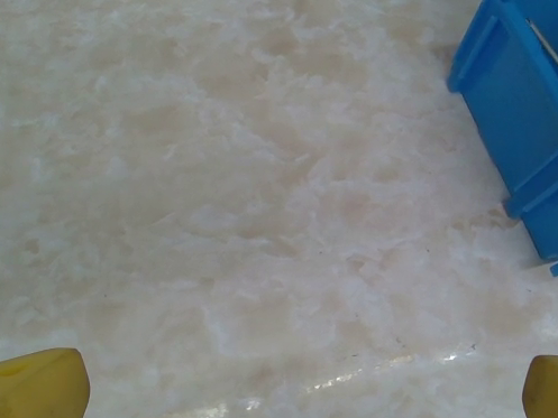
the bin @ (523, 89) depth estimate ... 325 mm
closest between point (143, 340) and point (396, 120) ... Point (143, 340)
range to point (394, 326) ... 341 mm
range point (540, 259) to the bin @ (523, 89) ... 143 mm
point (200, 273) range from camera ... 359 mm
